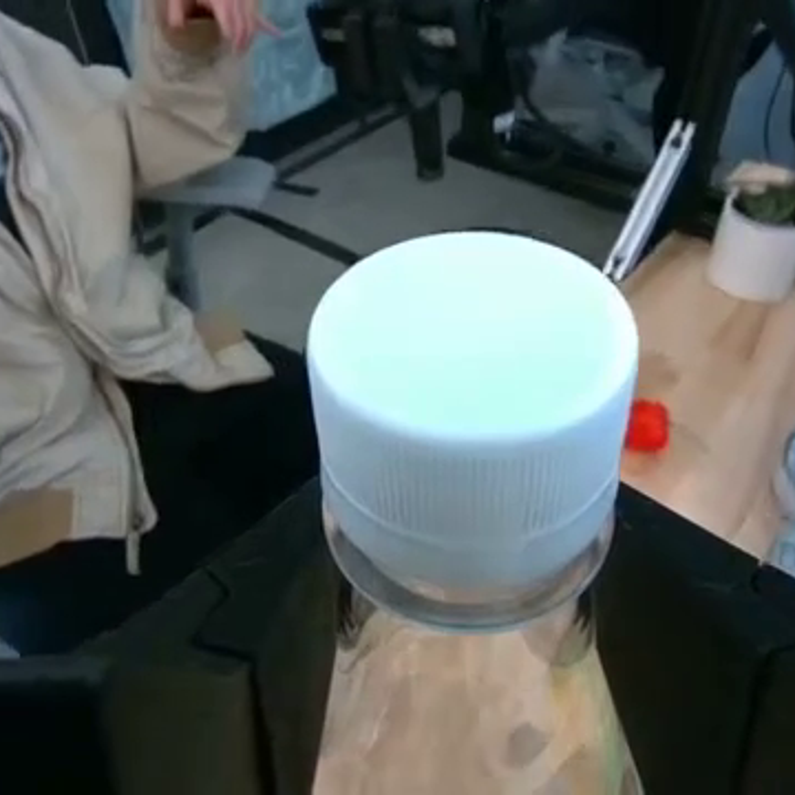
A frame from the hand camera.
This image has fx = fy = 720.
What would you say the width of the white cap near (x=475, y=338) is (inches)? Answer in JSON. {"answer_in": 1.1}
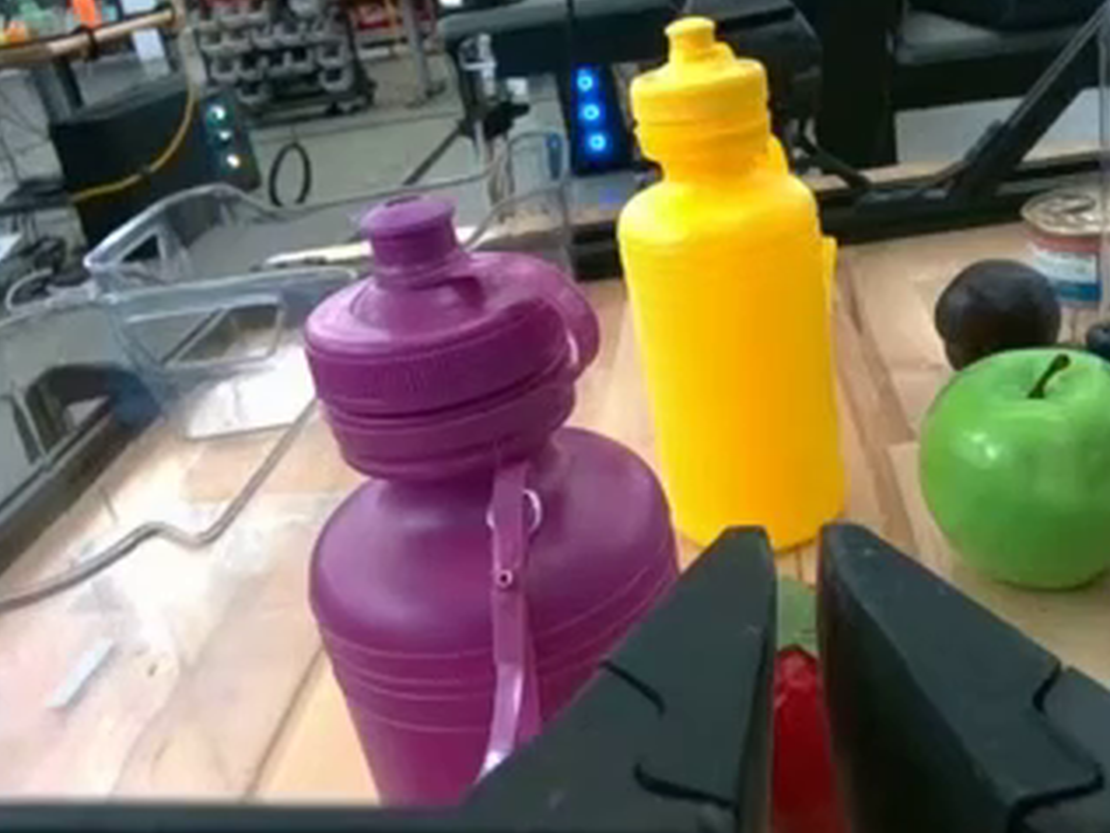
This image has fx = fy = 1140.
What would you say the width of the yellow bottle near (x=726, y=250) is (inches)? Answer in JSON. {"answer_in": 2.9}
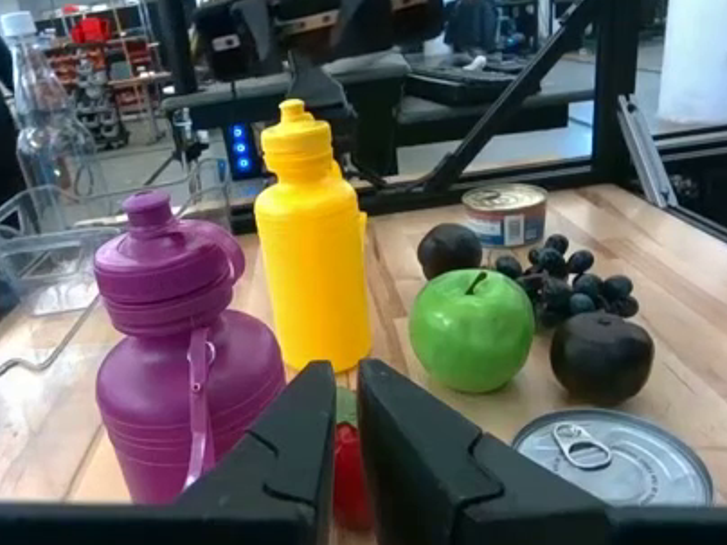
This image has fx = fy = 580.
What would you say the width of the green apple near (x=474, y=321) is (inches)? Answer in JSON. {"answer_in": 3.0}
